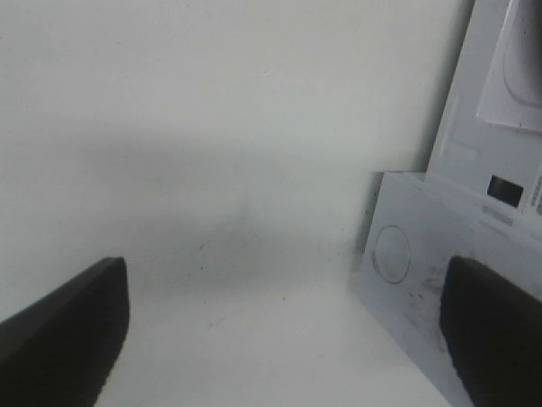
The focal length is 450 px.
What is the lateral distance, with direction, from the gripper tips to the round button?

right by 6.9 centimetres

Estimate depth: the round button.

approx. 28.8 centimetres

